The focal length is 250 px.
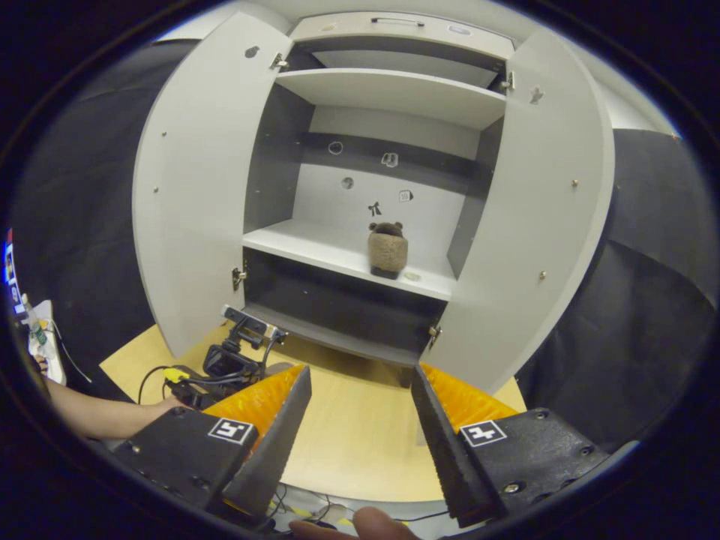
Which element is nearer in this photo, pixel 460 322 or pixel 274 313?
pixel 460 322

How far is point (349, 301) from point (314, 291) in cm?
10.6

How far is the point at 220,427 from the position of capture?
0.194 feet

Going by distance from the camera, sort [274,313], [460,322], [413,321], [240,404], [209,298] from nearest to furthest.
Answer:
[240,404] → [460,322] → [209,298] → [274,313] → [413,321]

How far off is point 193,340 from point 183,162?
38.5 cm

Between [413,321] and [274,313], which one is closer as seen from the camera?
[274,313]

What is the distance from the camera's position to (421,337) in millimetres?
571

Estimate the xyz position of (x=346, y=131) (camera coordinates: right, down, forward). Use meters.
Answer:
(-0.042, -0.466, 0.603)

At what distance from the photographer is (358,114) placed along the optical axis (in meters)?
0.574

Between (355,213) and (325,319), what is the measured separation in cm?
35.8

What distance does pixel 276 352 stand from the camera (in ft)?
1.857

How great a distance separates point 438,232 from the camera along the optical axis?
2.160 feet

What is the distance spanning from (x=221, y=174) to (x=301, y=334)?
1.344 feet

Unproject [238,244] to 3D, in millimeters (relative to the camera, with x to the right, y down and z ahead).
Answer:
(-265, -66, 477)

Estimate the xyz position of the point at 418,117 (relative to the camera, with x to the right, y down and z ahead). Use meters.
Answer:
(0.166, -0.497, 0.541)

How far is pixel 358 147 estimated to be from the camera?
616mm

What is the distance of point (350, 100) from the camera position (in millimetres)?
508

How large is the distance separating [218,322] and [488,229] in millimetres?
571

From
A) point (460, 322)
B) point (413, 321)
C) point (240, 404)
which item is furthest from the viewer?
point (413, 321)

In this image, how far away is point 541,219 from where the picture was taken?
0.182 m

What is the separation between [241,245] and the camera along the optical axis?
49.0 centimetres

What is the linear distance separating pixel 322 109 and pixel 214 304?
2.265 ft

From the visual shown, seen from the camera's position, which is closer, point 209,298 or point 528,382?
point 209,298
